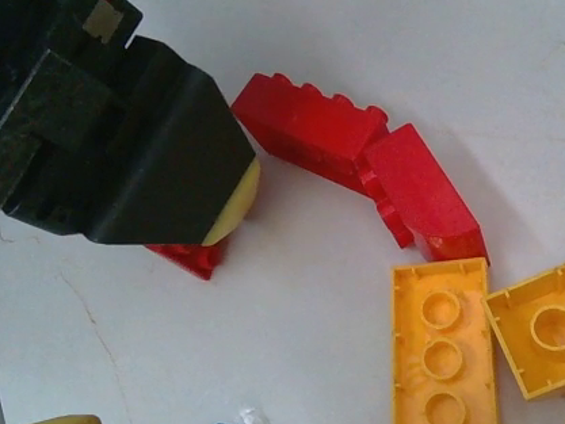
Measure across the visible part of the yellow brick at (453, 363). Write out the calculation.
Physical span ≈ 3.1 cm
Endpoints: (394, 363), (493, 363)
Span in pixels = 493 − 394 = 99 px
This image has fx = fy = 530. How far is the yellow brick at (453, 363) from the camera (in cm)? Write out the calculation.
Distance from the camera = focal length × physical span ÷ span in pixels = 530 × 3.1 ÷ 99 = 16.6 cm
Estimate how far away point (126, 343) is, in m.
0.22
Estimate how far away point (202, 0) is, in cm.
29.7
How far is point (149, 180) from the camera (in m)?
0.16
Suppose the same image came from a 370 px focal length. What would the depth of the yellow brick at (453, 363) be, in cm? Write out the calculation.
Distance from the camera = focal length × physical span ÷ span in pixels = 370 × 3.1 ÷ 99 = 11.6 cm
